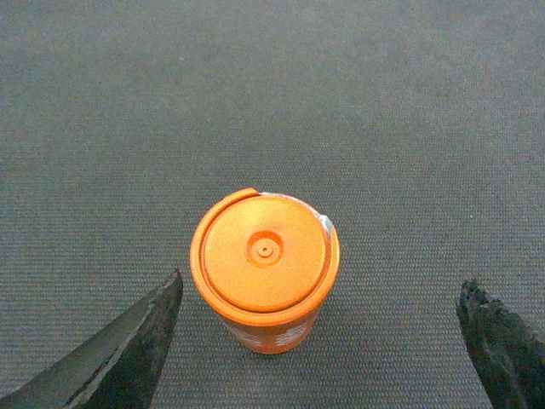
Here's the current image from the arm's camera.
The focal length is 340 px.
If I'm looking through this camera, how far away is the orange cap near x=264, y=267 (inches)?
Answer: 3.9 in
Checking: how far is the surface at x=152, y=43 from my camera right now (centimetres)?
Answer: 29.6 cm
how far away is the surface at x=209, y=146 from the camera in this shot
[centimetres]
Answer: 23.1 cm
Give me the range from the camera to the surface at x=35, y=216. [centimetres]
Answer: 20.4 cm
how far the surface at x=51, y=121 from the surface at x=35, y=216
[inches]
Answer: 3.2 in
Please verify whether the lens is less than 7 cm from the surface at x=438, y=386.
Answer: No
